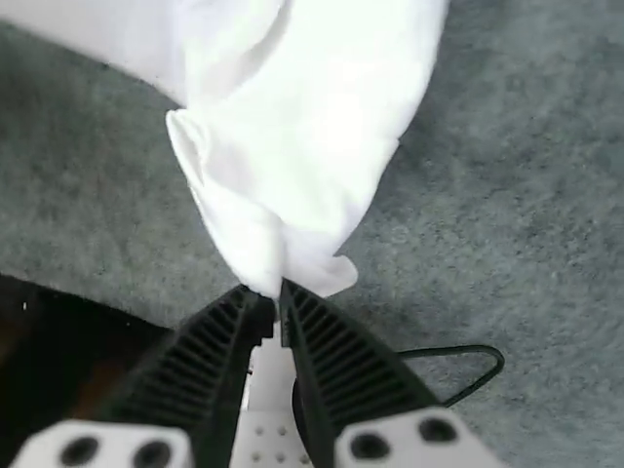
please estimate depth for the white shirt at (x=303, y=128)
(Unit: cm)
15.0

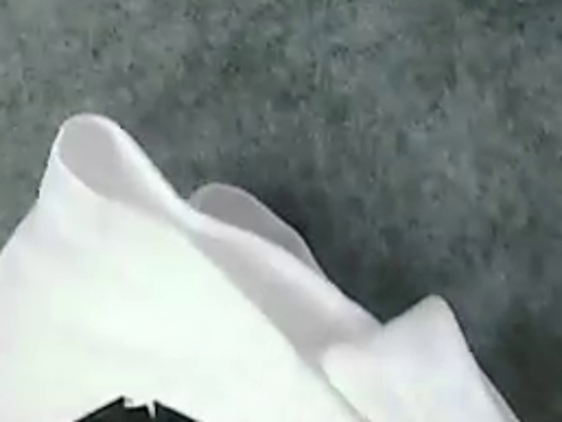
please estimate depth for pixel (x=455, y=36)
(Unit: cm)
21.1

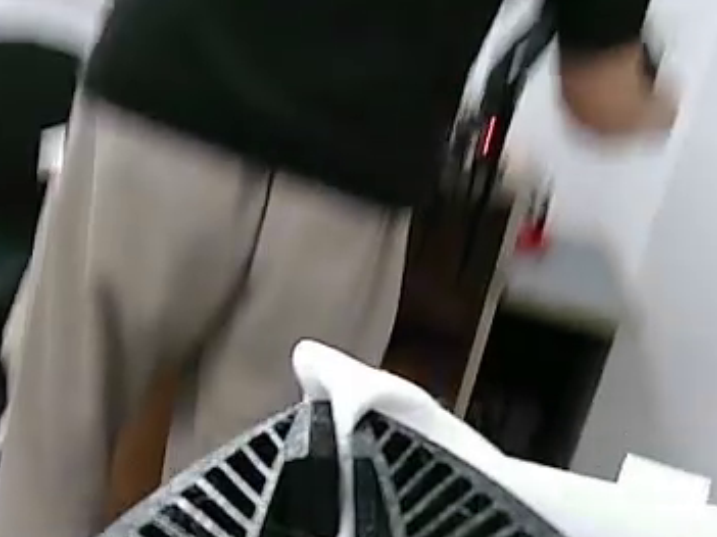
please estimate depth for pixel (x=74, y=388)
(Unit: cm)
80.5

